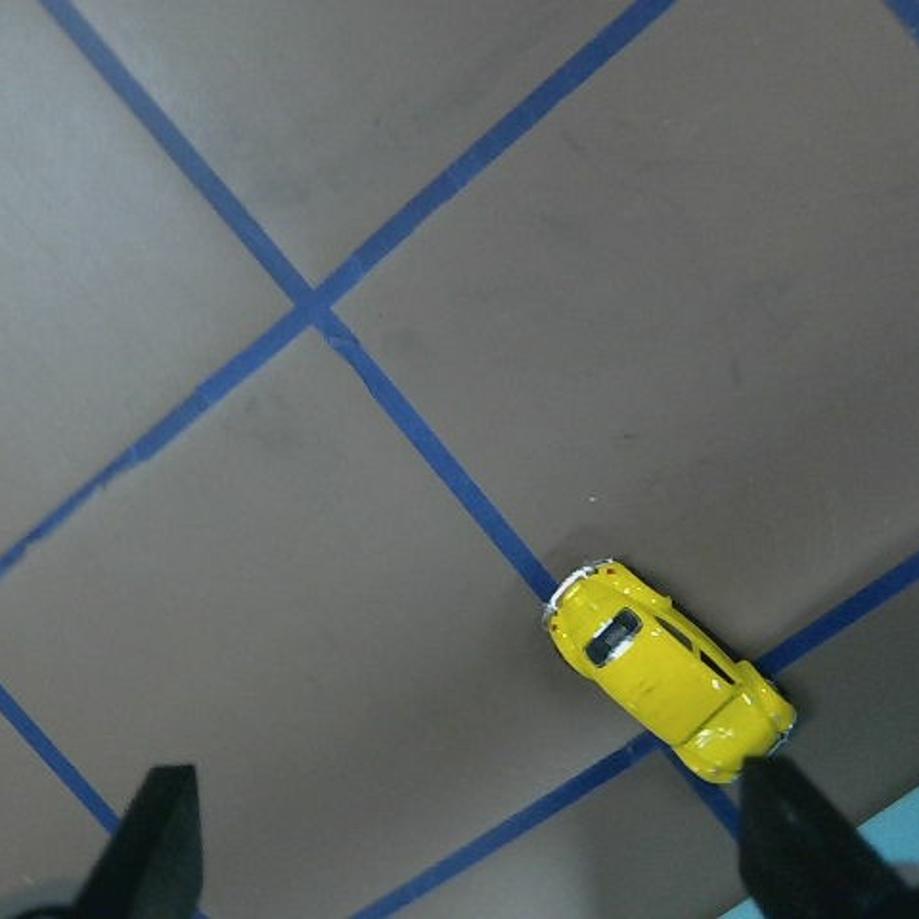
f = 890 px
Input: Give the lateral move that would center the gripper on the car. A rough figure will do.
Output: 111 millimetres to the right
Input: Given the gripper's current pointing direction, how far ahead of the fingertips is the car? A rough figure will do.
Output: approximately 185 millimetres
